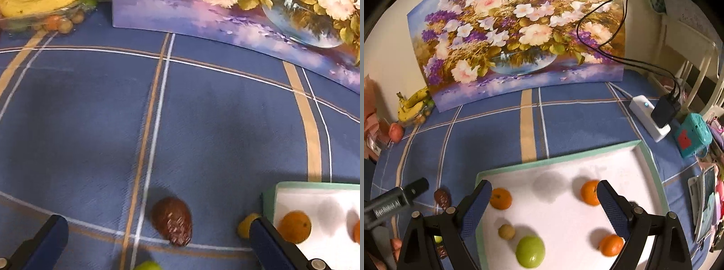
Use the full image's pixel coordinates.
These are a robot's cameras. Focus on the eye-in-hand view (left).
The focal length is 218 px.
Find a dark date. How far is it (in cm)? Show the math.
Pixel: (173, 225)
Opposite edges: (160, 234), (189, 207)
Span in pixels = √((189 - 160)² + (234 - 207)²) = 40 px
Actual span ≈ 3.3 cm
Depth = focal length · actual span / span in pixels = 218 · 3.3 / 40 = 18.0 cm
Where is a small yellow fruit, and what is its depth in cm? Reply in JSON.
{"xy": [244, 224], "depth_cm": 18.3}
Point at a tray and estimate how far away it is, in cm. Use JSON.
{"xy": [269, 199], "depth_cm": 18.9}
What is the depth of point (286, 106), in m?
0.256
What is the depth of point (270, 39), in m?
0.282
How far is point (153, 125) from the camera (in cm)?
23.3
